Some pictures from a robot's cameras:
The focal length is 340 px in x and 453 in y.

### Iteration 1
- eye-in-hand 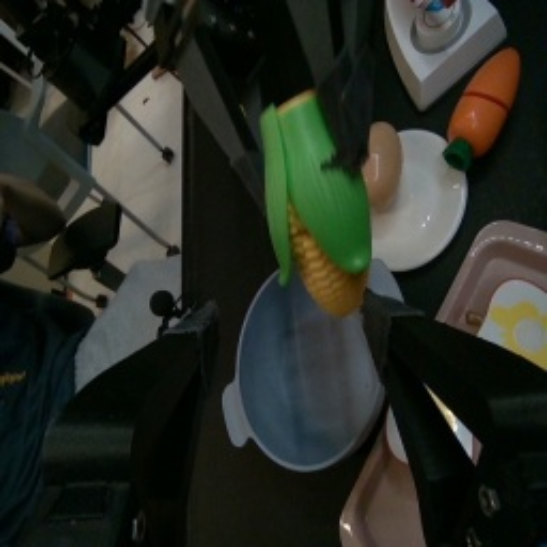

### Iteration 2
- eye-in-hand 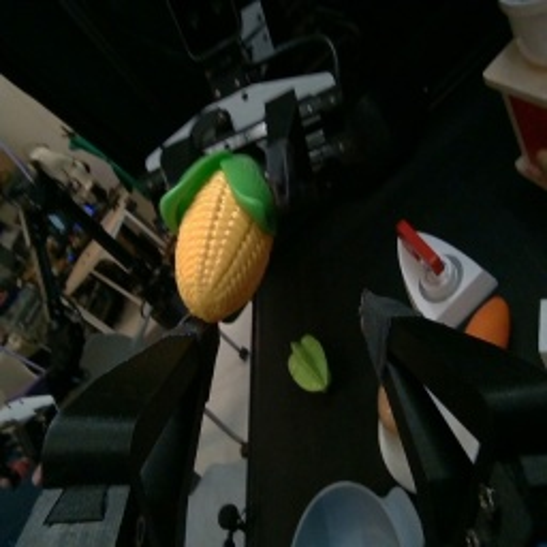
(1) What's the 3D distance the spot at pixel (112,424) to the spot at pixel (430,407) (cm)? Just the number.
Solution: 9.7
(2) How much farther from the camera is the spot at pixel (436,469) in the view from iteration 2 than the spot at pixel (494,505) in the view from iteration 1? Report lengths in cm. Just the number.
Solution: 3.0
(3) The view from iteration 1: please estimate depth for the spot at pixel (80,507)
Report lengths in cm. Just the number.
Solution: 6.8
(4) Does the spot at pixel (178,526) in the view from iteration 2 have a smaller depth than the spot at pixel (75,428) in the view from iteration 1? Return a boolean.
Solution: False
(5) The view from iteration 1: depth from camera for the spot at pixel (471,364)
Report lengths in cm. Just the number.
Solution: 8.4
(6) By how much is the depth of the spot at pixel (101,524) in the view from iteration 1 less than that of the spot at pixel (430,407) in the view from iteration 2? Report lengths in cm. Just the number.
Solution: 4.7
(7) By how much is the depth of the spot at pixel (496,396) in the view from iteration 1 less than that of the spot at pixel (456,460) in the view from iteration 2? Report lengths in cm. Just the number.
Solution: 3.0
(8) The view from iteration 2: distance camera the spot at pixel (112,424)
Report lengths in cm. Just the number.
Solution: 7.2
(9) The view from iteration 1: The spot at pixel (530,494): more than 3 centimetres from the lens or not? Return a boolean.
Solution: True
